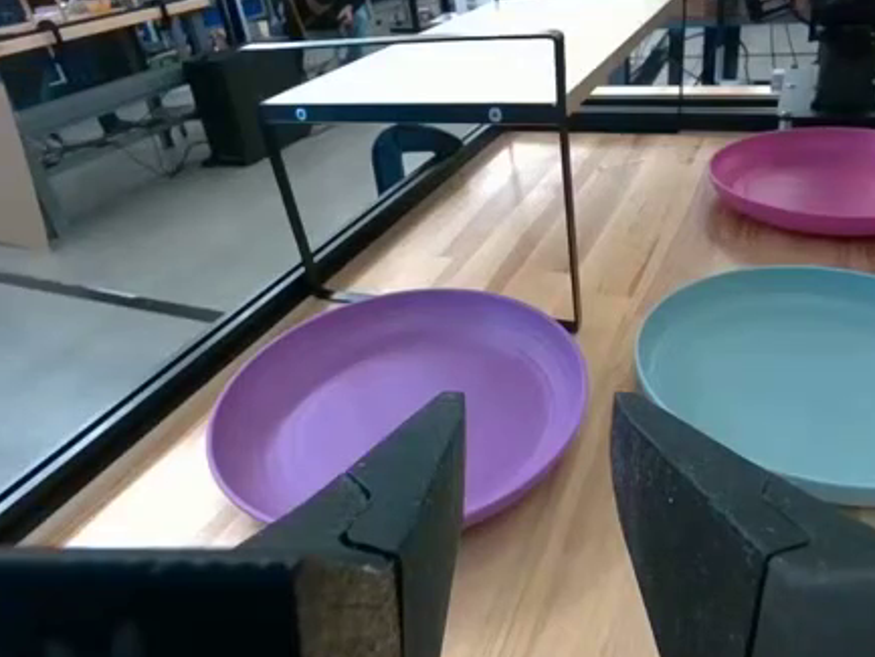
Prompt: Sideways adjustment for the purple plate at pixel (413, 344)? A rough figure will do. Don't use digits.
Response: left: six centimetres

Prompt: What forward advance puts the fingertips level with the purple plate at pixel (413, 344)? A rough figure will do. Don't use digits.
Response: twenty-eight centimetres

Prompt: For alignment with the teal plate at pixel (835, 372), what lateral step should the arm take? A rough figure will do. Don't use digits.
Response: right: eighteen centimetres

